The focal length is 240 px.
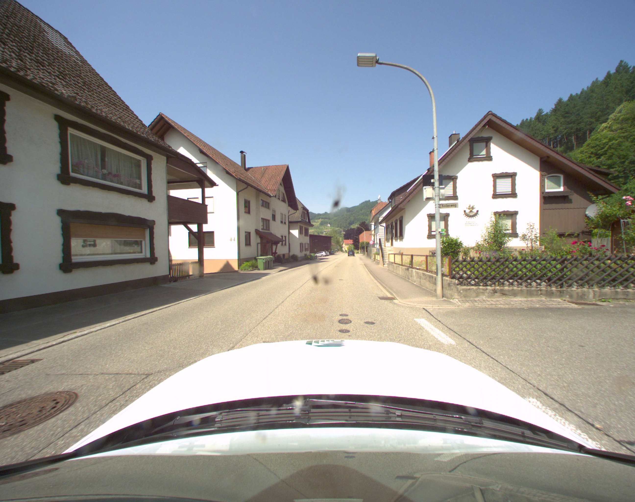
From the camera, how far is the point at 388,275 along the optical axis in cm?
1384

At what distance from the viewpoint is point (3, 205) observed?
5.83m

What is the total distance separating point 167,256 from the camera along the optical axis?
10.7m

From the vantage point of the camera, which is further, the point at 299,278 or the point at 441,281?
the point at 299,278

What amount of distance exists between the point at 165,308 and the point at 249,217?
15.5 m

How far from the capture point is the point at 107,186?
806cm

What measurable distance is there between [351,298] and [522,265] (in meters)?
5.08

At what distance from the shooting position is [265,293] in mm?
8939

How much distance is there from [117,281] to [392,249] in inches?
758

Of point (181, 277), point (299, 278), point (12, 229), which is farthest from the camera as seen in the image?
point (299, 278)

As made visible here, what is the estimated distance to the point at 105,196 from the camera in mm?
8093

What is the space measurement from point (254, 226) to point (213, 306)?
16.5m

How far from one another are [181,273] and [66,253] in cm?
488

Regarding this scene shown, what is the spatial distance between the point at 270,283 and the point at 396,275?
6999 mm

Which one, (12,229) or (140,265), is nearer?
(12,229)

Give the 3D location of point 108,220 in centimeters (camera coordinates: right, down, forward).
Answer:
(-735, -97, 818)

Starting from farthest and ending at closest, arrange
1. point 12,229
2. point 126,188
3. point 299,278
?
point 299,278 > point 126,188 > point 12,229

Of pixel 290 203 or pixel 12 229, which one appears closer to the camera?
pixel 12 229

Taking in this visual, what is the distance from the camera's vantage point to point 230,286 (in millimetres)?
11099

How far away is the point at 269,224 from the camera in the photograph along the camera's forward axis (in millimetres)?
25604

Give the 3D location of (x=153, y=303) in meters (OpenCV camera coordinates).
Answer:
(-5.24, 1.64, 7.37)

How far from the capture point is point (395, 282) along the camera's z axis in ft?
35.4

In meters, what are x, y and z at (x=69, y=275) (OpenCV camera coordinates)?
(-7.50, 0.76, 7.05)
